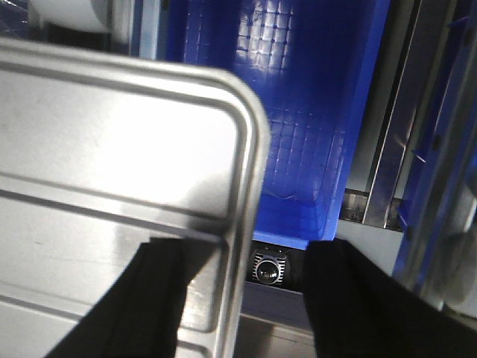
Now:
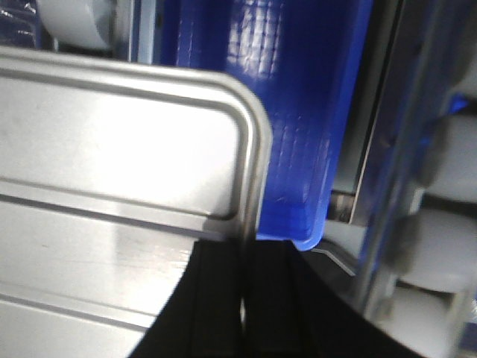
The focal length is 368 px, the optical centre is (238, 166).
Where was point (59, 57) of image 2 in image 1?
[59, 50]
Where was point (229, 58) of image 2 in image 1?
[238, 52]
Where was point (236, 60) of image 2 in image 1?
[246, 53]
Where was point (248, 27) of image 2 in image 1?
[259, 20]
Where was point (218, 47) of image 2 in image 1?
[227, 40]
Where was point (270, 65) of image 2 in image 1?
[281, 59]
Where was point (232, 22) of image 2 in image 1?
[242, 14]
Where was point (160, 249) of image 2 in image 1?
hidden
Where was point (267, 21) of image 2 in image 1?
[278, 14]
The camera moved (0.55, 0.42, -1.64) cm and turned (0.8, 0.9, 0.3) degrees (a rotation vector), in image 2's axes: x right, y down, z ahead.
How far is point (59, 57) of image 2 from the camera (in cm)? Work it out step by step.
Match in image 1: (59, 50)
Lens distortion: small
With the camera's turn undone = (59, 50) rotated by (-0.8, -0.9, -0.3) degrees = (52, 56)
Shift in x = 52 − 59 = -7 px, too small to triangulate
Estimated depth ≈ 11.3 cm
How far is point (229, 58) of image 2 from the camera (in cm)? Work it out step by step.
Match in image 1: (238, 52)
Lens distortion: small
With the camera's turn undone = (238, 52) rotated by (-0.8, -0.9, -0.3) degrees = (232, 58)
Shift in x = 232 − 229 = 3 px, too small to triangulate
Estimated depth ≈ 67.7 cm
